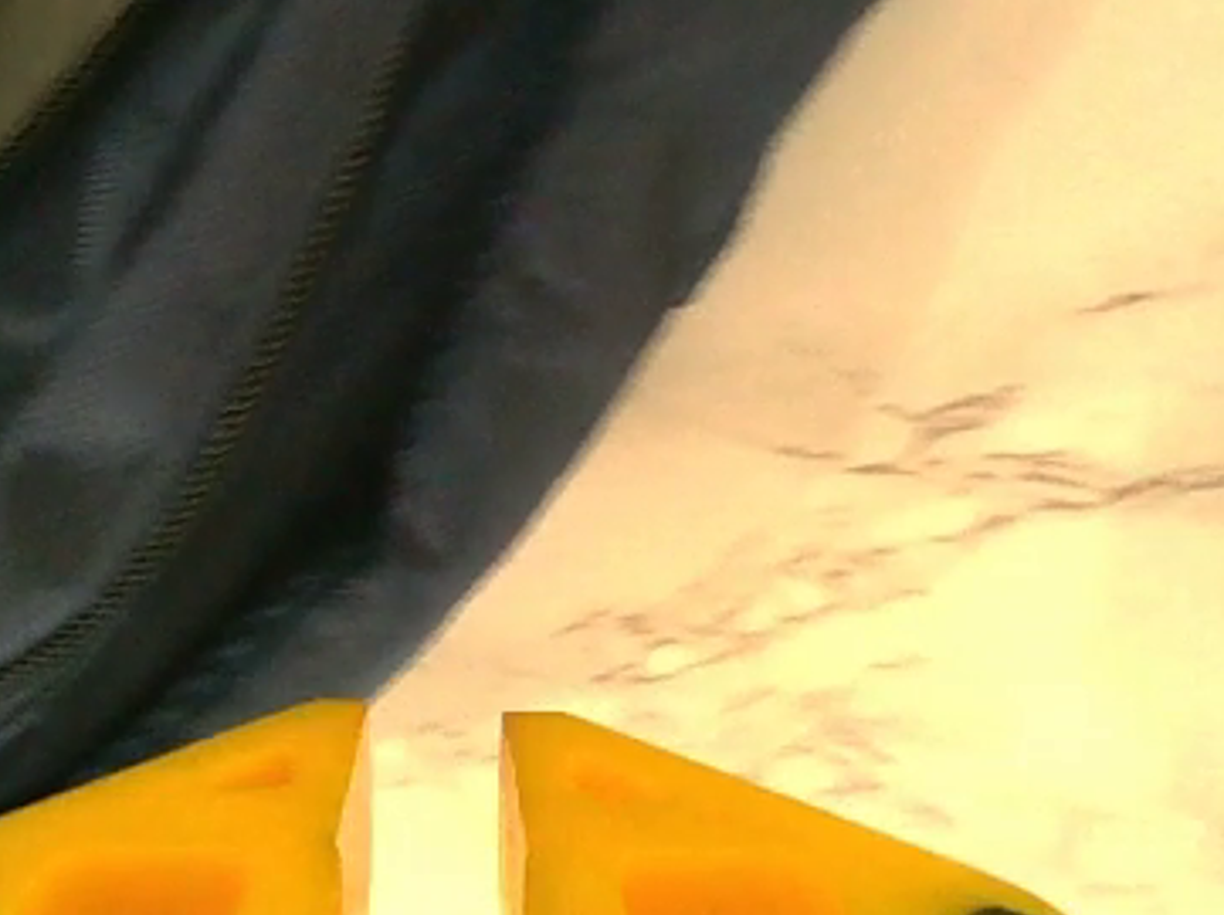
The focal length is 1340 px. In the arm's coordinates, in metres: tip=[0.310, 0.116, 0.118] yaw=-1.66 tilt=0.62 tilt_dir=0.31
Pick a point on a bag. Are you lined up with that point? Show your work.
Bag: pixel (194, 215)
Where the gripper would land if lowered vertically: (636, 608)
Offset right in the picture ~ -0.028 m
Offset up in the picture ~ 0.044 m
Picture right, in the arm's axes = (cos(yaw), sin(yaw)) = (cos(-1.66), sin(-1.66)) = (-0.089, -0.996)
Picture up, in the arm's axes = (-sin(yaw), cos(yaw)) = (0.996, -0.089)
Move = offset right * picture right + offset up * picture up = -0.028 * (-0.089, -0.996) + 0.044 * (0.996, -0.089) = (0.046, 0.024) m
Goal = tip + move = (0.310, 0.116) + (0.046, 0.024) = (0.356, 0.140) m
Length of the move = sqrt(0.046**2 + 0.024**2) = 0.052 m
Lined up (within 0.02 m)? 0.052 >= 0.02, so no
